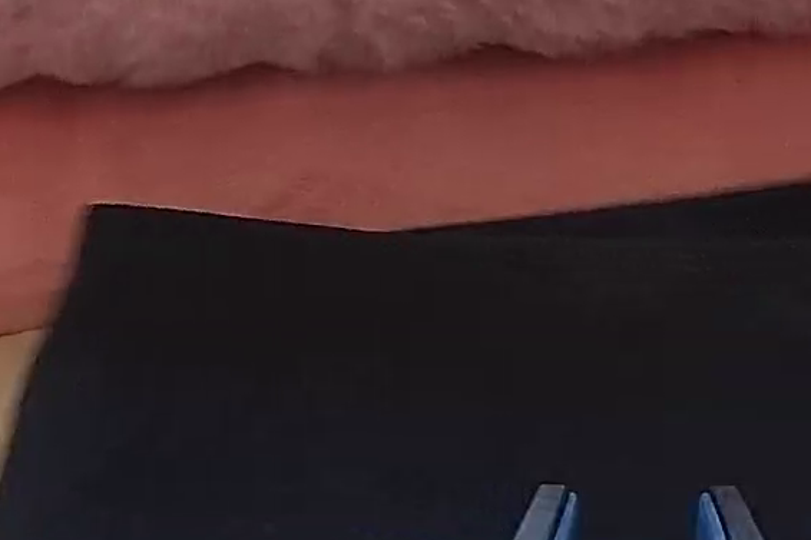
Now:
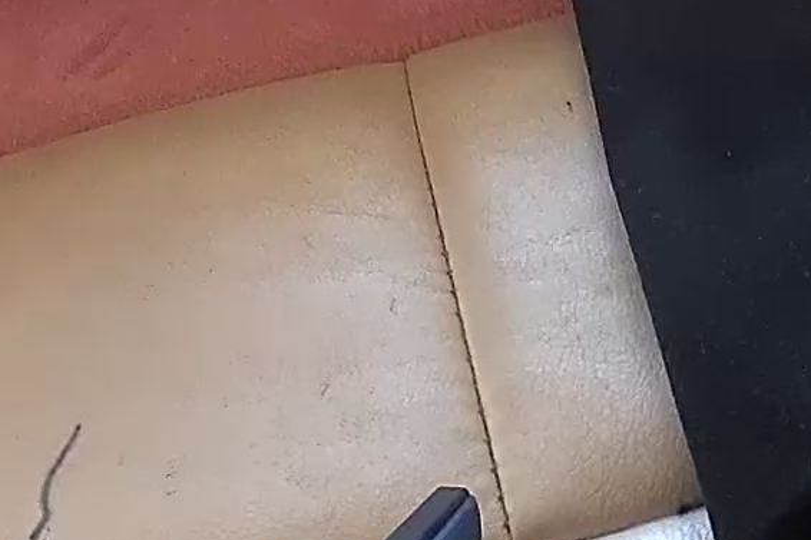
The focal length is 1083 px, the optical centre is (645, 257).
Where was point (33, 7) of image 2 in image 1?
[213, 146]
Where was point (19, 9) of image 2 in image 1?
[196, 145]
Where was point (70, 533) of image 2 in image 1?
out of view
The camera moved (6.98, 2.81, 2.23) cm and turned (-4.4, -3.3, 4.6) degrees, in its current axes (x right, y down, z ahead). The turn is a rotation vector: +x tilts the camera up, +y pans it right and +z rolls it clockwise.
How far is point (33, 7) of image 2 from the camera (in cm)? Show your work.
Match in image 1: (213, 146)
Lens distortion: too large to triangulate
Estimated depth ≈ 27.7 cm
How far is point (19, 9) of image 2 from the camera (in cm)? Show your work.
Match in image 1: (196, 145)
Lens distortion: too large to triangulate
Estimated depth ≈ 27.7 cm
